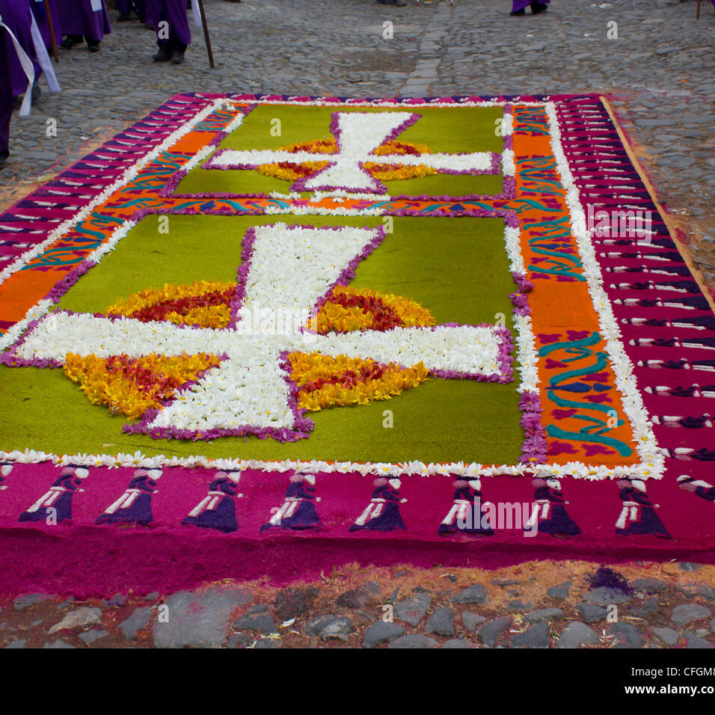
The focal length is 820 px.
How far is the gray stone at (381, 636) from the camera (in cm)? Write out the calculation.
Edges: (362, 644), (404, 629)
True size ≈ 11.0 cm
Apparent size = √((404 - 362)² + (644 - 629)²) = 45 px
Distance from the camera = focal length × true size / apparent size = 820 × 11.0 / 45 = 200.4 cm
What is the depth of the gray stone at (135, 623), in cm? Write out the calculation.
Edges: (122, 635), (151, 608)
True size ≈ 10.1 cm
Apparent size = √((151 - 122)² + (635 - 608)²) = 40 px
Distance from the camera = focal length × true size / apparent size = 820 × 10.1 / 40 = 207.1 cm
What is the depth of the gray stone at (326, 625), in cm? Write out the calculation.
Edges: (305, 627), (353, 627)
True size ≈ 12.1 cm
Apparent size = 353 - 305 = 48 px
Distance from the camera = focal length × true size / apparent size = 820 × 12.1 / 48 = 206.7 cm
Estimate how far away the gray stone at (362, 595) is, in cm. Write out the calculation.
Edges: (338, 605), (380, 586)
True size ≈ 11.8 cm
Apparent size = √((380 - 338)² + (605 - 586)²) = 46 px
Distance from the camera = focal length × true size / apparent size = 820 × 11.8 / 46 = 210.3 cm
